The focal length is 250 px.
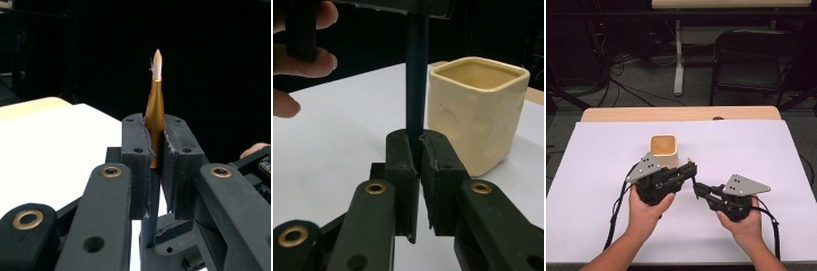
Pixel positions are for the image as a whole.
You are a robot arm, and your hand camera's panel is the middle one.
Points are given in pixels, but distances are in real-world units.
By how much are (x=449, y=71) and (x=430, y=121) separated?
61 millimetres

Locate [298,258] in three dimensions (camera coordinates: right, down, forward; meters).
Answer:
(-0.022, 0.024, 0.047)

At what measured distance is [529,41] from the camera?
1.743m

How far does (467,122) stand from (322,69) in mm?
152

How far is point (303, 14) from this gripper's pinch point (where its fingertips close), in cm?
8.8

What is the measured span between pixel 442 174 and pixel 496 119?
18.8cm

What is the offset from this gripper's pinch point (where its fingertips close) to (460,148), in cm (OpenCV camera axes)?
(5.1, 0.7, 14.7)

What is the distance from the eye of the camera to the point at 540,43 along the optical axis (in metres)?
1.734

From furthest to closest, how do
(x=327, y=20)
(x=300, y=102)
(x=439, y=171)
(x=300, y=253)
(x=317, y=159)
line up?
(x=300, y=102) > (x=317, y=159) > (x=327, y=20) > (x=439, y=171) > (x=300, y=253)

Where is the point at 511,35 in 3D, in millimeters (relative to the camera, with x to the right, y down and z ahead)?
(697, -678, 1700)

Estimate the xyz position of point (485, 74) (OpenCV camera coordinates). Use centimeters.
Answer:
(9.0, -7.2, 29.1)

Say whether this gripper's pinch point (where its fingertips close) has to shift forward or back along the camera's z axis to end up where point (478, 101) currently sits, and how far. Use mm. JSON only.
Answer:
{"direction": "forward", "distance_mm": 110}

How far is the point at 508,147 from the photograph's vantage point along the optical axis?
0.956 feet

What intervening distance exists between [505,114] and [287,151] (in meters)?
0.280

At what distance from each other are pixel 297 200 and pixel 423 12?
24.2cm

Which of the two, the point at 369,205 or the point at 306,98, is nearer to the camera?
the point at 369,205

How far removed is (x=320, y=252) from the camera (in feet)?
0.178

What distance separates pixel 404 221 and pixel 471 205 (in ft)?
0.075

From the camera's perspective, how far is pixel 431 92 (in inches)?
10.26

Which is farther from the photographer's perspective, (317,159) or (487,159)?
(317,159)

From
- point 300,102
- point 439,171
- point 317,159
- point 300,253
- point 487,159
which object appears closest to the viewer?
point 300,253

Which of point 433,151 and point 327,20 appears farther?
point 327,20

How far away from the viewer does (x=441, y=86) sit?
0.245 meters

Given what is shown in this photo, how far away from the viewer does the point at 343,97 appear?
474 millimetres

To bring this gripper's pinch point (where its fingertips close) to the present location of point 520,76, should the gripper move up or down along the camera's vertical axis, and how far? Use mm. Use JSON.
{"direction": "up", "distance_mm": 64}

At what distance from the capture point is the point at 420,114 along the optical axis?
0.084 m

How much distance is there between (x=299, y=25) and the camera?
122 millimetres
